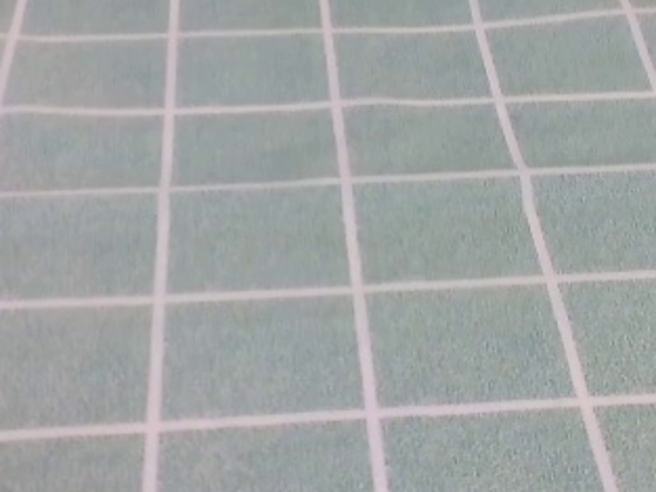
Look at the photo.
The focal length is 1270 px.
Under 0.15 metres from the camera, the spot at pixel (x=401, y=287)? No.
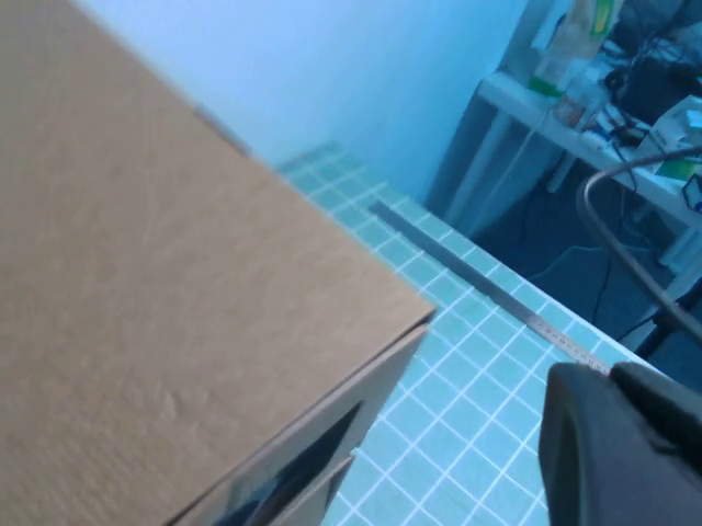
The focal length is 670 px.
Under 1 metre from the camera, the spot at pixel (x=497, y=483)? Yes.
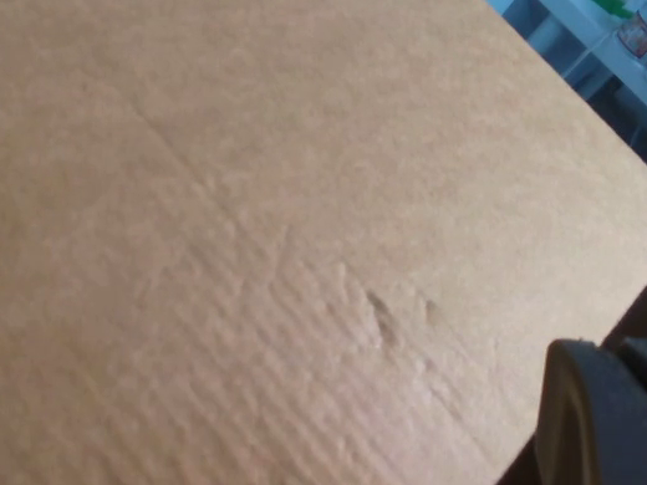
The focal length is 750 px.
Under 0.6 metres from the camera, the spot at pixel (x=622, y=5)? No.
